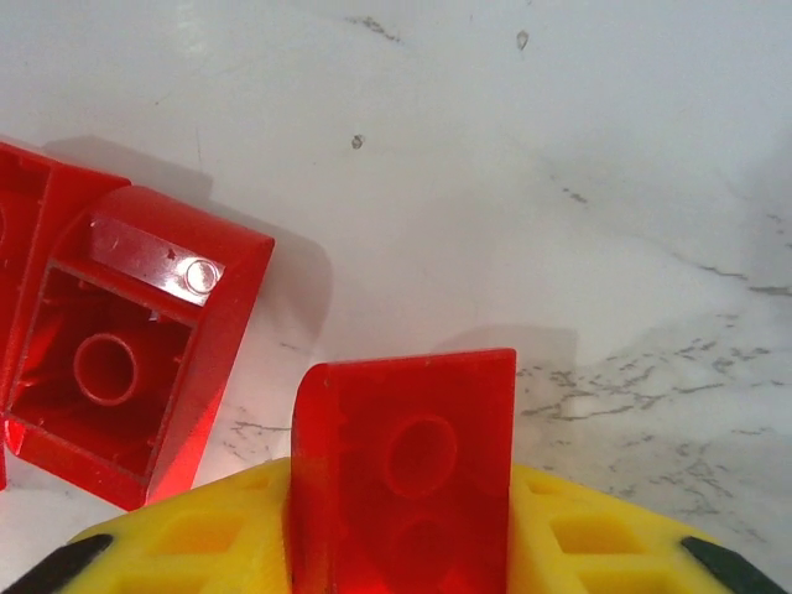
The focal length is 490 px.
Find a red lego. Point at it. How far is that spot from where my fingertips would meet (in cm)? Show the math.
Where the fingertips would meet: pixel (398, 489), depth: about 9.3 cm
Red lego: pixel (402, 439), depth: about 7.0 cm
Ahead = object depth - fingertip depth = 7.0 - 9.3 = -2.3 cm
Right of the fingertips: about 0.0 cm
Down from the fingertips: about -1.6 cm
Straight-line distance = sqrt(ahead^2 + right^2 + down^2) = sqrt((-2.3)^2 + 0.0^2 + (-1.6)^2) = 2.8 cm
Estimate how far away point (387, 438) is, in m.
0.069
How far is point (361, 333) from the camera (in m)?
0.101
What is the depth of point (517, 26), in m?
0.092
